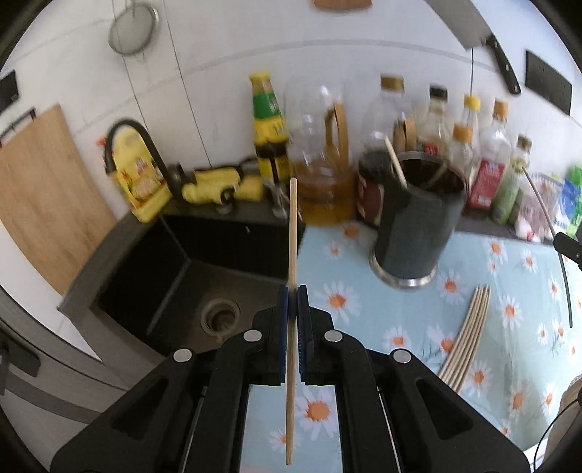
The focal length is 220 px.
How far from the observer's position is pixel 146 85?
0.40m

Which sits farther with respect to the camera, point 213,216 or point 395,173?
point 213,216

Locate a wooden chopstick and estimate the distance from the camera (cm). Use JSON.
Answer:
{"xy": [291, 233], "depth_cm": 14.7}

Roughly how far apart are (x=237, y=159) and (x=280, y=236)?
232mm

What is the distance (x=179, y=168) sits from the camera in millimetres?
504

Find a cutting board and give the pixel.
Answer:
(39, 196)

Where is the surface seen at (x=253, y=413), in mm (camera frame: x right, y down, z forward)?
(-44, 212, 205)

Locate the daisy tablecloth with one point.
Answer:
[509,327]

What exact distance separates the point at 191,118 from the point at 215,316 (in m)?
0.50

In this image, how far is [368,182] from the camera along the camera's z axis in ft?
1.09

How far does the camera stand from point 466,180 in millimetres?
198

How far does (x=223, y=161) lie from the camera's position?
534mm

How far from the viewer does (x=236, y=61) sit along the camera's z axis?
0.33 metres

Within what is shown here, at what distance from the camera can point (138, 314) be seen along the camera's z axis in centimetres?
46.2

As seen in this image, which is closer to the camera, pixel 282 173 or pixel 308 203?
pixel 308 203

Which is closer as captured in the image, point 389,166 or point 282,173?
point 389,166

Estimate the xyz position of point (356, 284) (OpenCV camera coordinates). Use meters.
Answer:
(0.098, 0.070, 0.315)

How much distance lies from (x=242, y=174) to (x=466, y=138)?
0.47 m

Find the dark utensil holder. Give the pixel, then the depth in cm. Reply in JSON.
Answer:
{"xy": [418, 226], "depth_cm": 21.9}

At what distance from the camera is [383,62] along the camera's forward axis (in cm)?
27.1

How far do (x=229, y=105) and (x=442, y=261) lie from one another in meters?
0.52

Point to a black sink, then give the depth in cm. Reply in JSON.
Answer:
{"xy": [204, 284], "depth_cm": 58.8}
